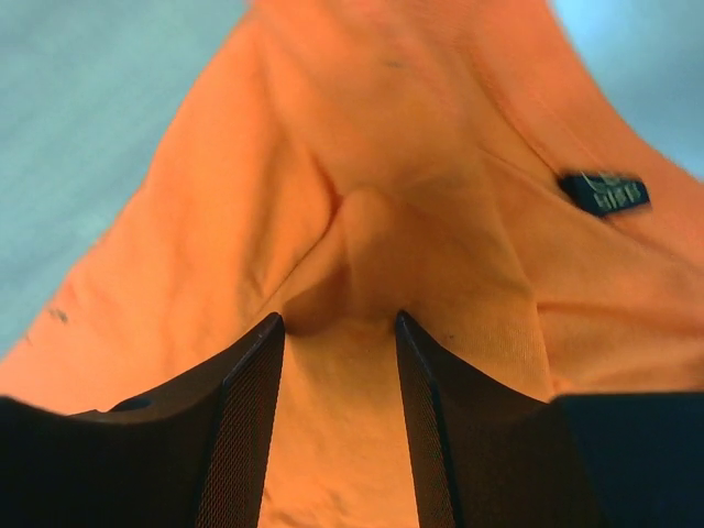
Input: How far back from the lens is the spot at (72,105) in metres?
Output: 0.158
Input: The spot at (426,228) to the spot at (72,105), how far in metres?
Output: 0.138
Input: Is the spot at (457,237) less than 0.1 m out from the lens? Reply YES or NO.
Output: NO
